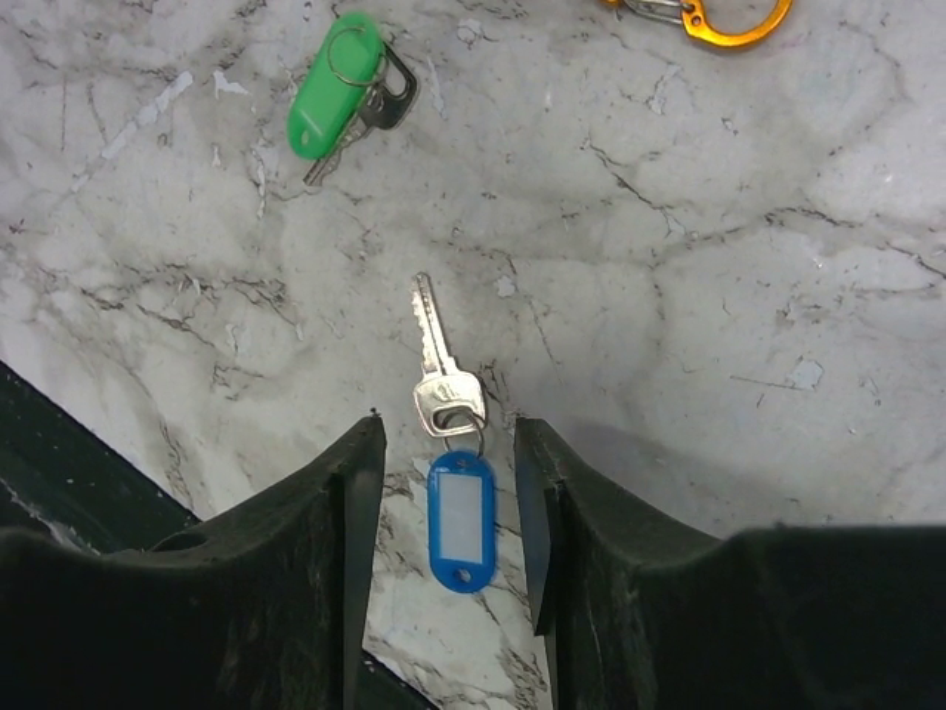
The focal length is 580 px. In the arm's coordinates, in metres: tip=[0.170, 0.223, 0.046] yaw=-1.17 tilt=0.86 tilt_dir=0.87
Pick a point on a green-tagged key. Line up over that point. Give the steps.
Green-tagged key: at (346, 99)
Spot straight below the gripper: (503, 403)
Gap right in the picture ≈ -0.049 m
Gap up in the picture ≈ 0.094 m
Picture right, in the arm's axes = (cos(yaw), sin(yaw)) = (cos(-1.17), sin(-1.17)) = (0.390, -0.921)
Picture up, in the arm's axes = (-sin(yaw), cos(yaw)) = (0.921, 0.390)
Move = gap right × picture right + gap up × picture up = -0.049 × (0.390, -0.921) + 0.094 × (0.921, 0.390) = (0.067, 0.082) m
Target = tip + move = (0.170, 0.223) + (0.067, 0.082) = (0.237, 0.305) m
Length of the move = √(0.067² + 0.082²) = 0.106 m
Lined up before the move (within 0.02 m)? 0.106 ≥ 0.02, so no
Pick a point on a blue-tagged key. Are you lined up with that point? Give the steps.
Blue-tagged key: at (461, 488)
Spot straight below the gripper: (503, 403)
Gap right in the picture ≈ -0.013 m
Gap up in the picture ≈ -0.028 m
Picture right, in the arm's axes = (cos(yaw), sin(yaw)) = (cos(-1.17), sin(-1.17)) = (0.390, -0.921)
Picture up, in the arm's axes = (-sin(yaw), cos(yaw)) = (0.921, 0.390)
Move = gap right × picture right + gap up × picture up = -0.013 × (0.390, -0.921) + (-0.028) × (0.921, 0.390) = (-0.031, 0.001) m
Target = tip + move = (0.170, 0.223) + (-0.031, 0.001) = (0.139, 0.224) m
Length of the move = √((-0.031)² + 0.001²) = 0.031 m
Lined up (within 0.02 m)? 0.031 ≥ 0.02, so no
